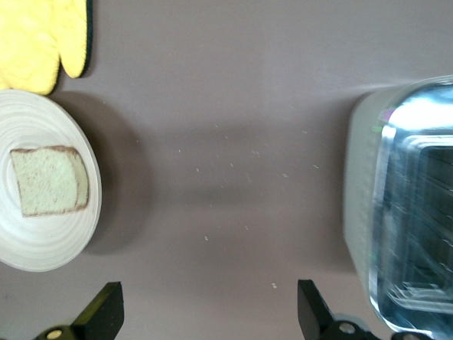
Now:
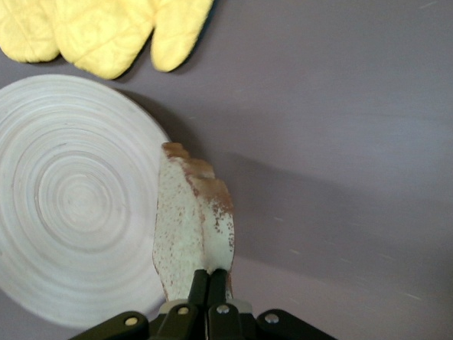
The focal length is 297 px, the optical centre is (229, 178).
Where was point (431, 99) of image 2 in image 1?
[238, 33]
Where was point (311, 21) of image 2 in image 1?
[149, 12]
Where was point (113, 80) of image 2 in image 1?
[49, 94]
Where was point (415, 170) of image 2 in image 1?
[247, 84]
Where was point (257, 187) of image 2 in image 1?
[158, 132]
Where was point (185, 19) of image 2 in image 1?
[74, 40]
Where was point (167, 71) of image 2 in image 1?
[78, 76]
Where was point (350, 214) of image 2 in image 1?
[220, 129]
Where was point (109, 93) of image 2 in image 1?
[43, 101]
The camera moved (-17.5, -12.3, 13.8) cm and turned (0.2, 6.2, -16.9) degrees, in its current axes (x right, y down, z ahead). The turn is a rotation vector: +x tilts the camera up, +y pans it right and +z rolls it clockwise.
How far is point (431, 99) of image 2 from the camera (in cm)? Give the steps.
Same point in image 1: (238, 33)
Lens distortion: small
With the camera's turn undone = (238, 33) rotated by (-0.2, -6.2, 16.9) degrees = (248, 39)
Parallax in x = 248 - 431 = -183 px
Pixels from centre = 248 - 229 = 19 px
Depth = (focal length · move right - pixels from centre · move ahead) / parallax = (297 · (-17.5) - 19 · 13.8) / (-183) = (-5197.5 - 262.2) / (-183) = -5459.7 / (-183) = 29.8 cm
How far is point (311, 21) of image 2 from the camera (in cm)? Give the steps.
Same point in image 1: (149, 12)
Lens distortion: small
With the camera's turn undone = (149, 12) rotated by (-0.2, -6.2, 16.9) degrees = (168, -12)
Parallax in x = 168 - 311 = -143 px
Pixels from centre = 168 - 229 = -61 px
Depth = (focal length · move right - pixels from centre · move ahead) / parallax = (297 · (-17.5) - (-61) · 13.8) / (-143) = (-5197.5 - (-841.8)) / (-143) = -4355.7 / (-143) = 30.5 cm
